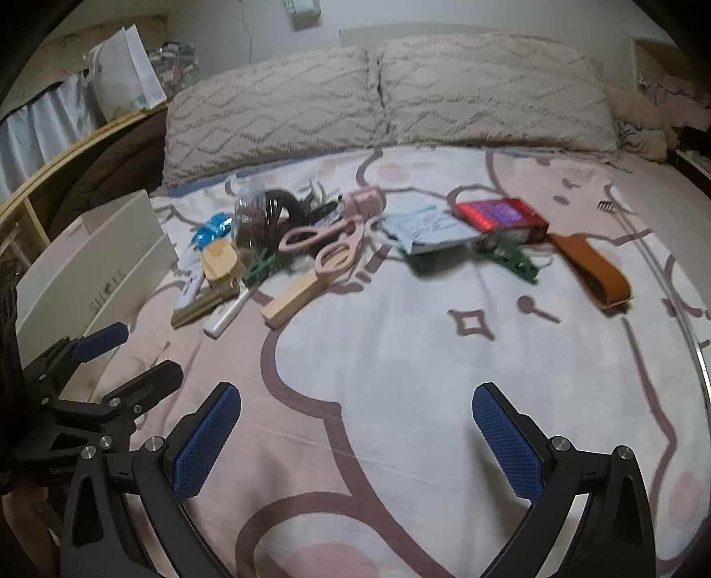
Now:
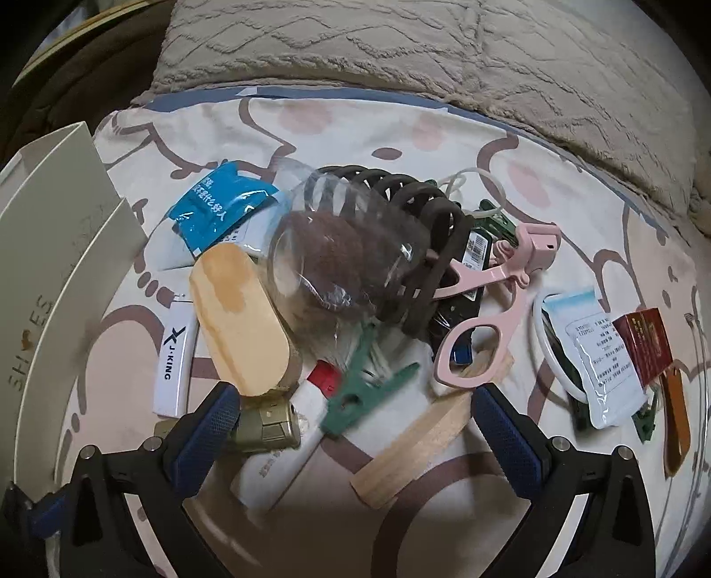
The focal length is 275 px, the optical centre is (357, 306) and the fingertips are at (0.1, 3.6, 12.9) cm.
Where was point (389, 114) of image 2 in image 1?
[305, 167]
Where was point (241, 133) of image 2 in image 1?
[227, 201]
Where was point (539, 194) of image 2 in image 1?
[401, 175]
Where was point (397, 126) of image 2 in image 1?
[310, 172]
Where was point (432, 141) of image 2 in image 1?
[330, 174]
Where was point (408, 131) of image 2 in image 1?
[316, 173]
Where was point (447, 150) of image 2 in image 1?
[338, 176]
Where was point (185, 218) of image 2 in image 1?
[200, 238]
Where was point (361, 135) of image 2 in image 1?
[290, 184]
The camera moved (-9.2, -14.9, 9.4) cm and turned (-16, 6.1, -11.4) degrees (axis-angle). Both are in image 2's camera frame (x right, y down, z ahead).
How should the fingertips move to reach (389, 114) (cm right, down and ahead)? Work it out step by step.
Same point in image 1: (305, 167)
Lens distortion: too large to triangulate
Depth by eye ≈ 20.4 cm
Right of the camera ≈ 2.9 cm
Down from the camera ≈ -17.4 cm
From the fingertips = (right, down, depth) - fingertips = (2.9, -17.4, 20.4) - (0.1, 3.6, 12.9) = (2.8, -21.0, 7.5) cm
Between the fingers? no
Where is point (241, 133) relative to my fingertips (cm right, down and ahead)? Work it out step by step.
Same point in image 1: (227, 201)
Lens distortion: large, but it mostly cancels out here
With the camera's turn undone = (227, 201) rotated by (16, -6.1, 11.4) degrees = (198, 53)
Parallax in y = 53 - 133 = -80 px
Pixels from centre = 53 - 306 = -253 px
Depth = (focal length · move down - pixels from centre · move ahead) / parallax = (275 · (-14.9) - (-253) · 9.4) / (-80) = (-4097.5 - (-2378.2)) / (-80) = -1719.3 / (-80) = 21.5 cm
Right of the camera ≈ -11.4 cm
Down from the camera ≈ -17.0 cm
From the fingertips = (right, down, depth) - fingertips = (-11.4, -17.0, 21.5) - (0.1, 3.6, 12.9) = (-11.5, -20.6, 8.6) cm
Between the fingers? no
